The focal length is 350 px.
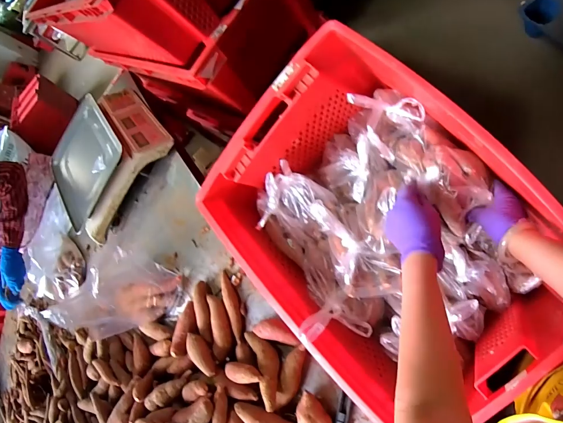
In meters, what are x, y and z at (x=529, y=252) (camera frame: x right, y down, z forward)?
(0.326, 0.049, 0.384)

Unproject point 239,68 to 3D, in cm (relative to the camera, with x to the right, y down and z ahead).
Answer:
(-16.8, -48.6, 114.6)

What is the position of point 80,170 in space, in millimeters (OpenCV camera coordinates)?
(-575, -128, 869)

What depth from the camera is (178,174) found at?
0.817 metres

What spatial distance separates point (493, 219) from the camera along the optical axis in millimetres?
452

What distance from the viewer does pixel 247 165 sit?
2.162 ft

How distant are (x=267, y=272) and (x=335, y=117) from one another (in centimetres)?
33.9

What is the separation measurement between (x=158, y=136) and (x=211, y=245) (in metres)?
0.312

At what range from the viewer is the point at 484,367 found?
1.444 ft

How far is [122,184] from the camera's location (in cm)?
78.5

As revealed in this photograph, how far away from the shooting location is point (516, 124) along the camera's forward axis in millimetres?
1329

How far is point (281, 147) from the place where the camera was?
679 millimetres

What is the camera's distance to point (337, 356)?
0.542m

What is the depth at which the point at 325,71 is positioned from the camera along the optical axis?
59.3 centimetres
